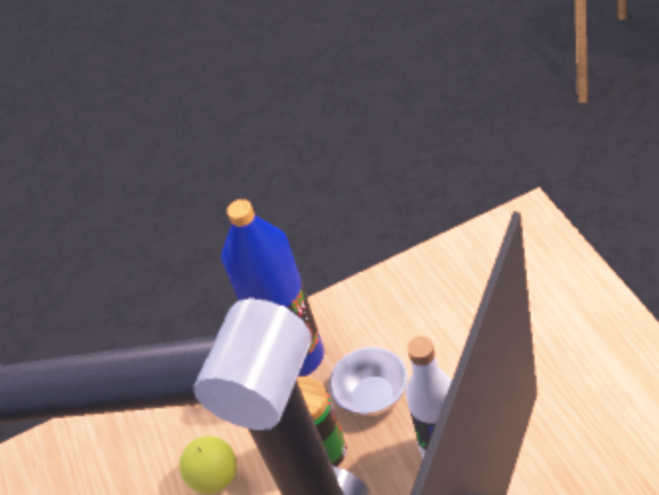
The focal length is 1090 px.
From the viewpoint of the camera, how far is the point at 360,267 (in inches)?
113.94

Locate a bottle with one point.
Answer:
[269, 273]

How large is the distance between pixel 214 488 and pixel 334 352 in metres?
0.27

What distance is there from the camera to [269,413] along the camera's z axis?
93.7 cm

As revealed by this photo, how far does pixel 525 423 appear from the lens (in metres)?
1.29

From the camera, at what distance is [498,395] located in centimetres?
112.3

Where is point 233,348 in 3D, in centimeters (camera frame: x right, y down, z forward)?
(-8.3, 8.7, 93.7)

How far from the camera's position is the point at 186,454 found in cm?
140.6

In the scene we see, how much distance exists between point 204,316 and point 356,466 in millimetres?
1515

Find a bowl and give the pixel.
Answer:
(367, 381)

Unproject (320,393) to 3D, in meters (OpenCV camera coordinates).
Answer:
(-0.011, 0.181, 1.342)

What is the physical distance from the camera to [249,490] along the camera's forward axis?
1429mm

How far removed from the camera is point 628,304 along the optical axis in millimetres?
1507

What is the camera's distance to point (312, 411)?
4.355 feet
